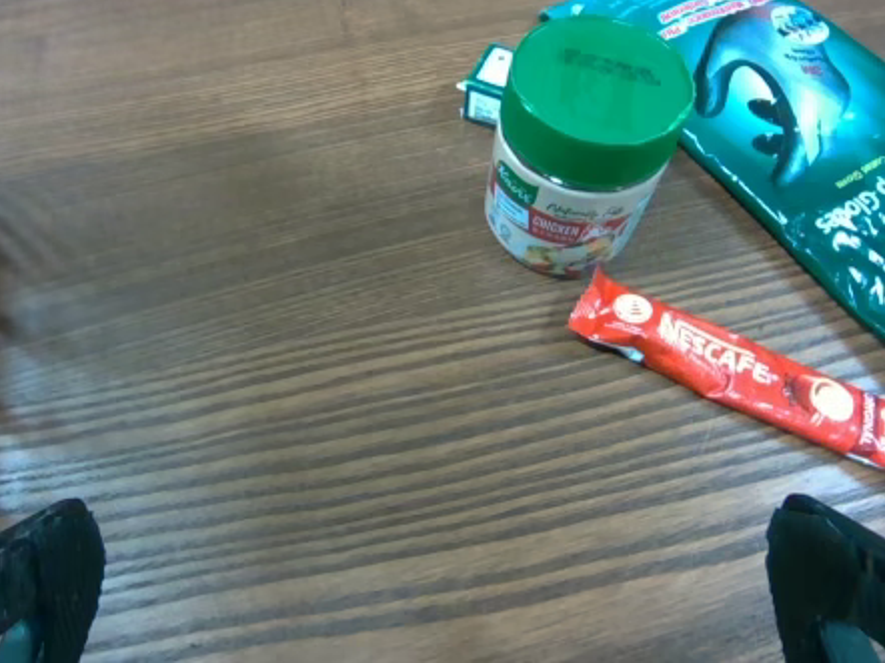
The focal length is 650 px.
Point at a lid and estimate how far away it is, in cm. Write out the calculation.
Location: (599, 95)
Opposite edges: (510, 75), (679, 131)
Span in pixels = √((679 − 510)² + (131 − 75)²) = 178 px
Physical span ≈ 6.1 cm
Distance from the camera = focal length × physical span ÷ span in pixels = 650 × 6.1 ÷ 178 = 22.3 cm
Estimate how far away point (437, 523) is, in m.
0.232
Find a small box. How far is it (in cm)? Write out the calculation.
Location: (483, 85)
Opposite edges: (473, 121), (491, 44)
Span in pixels = √((491 − 473)² + (121 − 44)²) = 79 px
Physical span ≈ 3.7 cm
Distance from the camera = focal length × physical span ÷ span in pixels = 650 × 3.7 ÷ 79 = 30.4 cm
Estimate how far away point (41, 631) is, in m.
0.083
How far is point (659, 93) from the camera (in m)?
0.224
